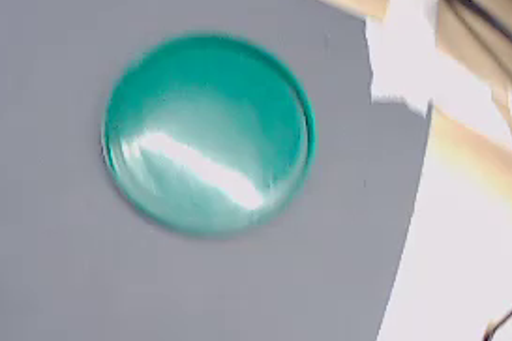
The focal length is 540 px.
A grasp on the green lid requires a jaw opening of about 0.086m.
